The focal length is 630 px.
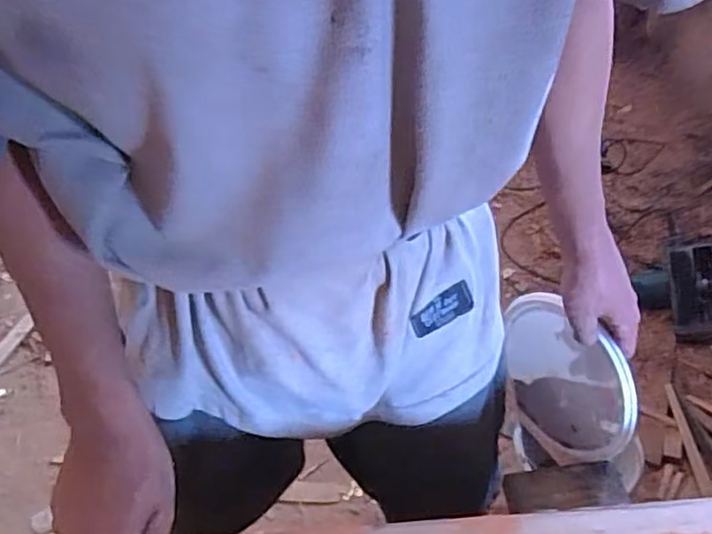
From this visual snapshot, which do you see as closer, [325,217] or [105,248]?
[325,217]

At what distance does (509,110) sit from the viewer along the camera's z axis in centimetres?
33.8

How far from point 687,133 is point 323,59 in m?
2.714

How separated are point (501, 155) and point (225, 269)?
0.584 feet

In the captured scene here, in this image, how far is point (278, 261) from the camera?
1.257 feet

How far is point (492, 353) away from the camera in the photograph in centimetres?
60.1

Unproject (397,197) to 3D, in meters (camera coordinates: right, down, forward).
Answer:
(0.026, -0.043, 0.394)

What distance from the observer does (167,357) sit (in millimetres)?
523

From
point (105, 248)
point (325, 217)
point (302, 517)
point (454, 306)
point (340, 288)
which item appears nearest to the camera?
point (325, 217)

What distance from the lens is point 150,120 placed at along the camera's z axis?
315 mm

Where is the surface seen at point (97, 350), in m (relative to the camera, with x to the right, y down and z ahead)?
(-0.178, 0.058, 0.443)

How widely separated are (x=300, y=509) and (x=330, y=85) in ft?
4.040

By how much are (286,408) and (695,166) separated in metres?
2.388

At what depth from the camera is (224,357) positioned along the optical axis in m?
0.529

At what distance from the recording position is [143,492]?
43.1cm

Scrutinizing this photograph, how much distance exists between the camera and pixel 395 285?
1.577 ft

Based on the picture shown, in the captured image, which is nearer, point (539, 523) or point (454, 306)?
point (539, 523)

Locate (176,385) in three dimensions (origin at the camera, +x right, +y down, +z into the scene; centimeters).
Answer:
(-14.8, 9.7, 52.9)

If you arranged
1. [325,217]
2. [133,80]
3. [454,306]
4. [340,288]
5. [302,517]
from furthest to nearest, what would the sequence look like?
[302,517] > [454,306] > [340,288] > [325,217] > [133,80]

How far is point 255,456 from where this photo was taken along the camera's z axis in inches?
26.35

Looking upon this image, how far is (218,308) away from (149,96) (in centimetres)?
21.3

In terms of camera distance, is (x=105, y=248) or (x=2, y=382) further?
(x=2, y=382)

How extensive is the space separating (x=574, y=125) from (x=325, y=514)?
113.6 cm
